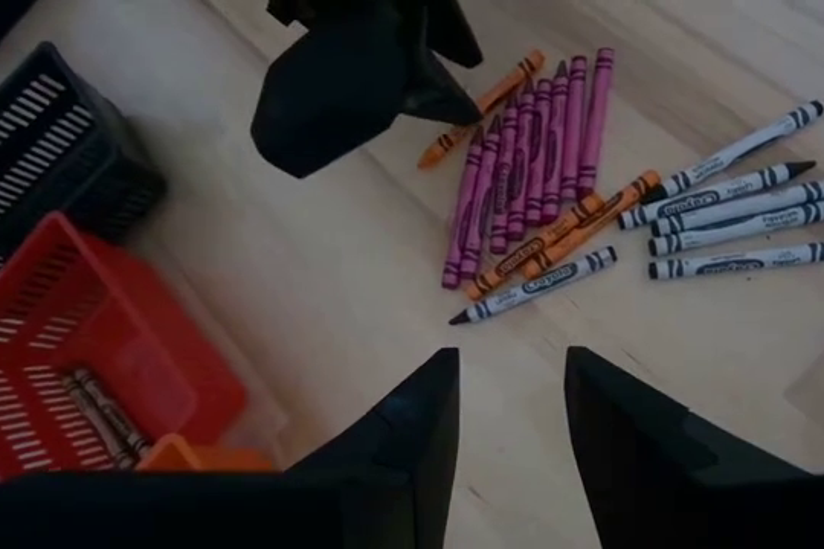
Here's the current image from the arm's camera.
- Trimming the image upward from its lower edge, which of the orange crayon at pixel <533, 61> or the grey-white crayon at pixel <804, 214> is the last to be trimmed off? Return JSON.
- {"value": "the orange crayon"}
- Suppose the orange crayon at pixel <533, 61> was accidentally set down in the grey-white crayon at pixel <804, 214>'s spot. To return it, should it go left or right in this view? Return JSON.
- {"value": "left"}
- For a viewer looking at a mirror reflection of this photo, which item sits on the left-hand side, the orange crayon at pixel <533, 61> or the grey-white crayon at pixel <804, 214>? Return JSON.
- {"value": "the grey-white crayon"}
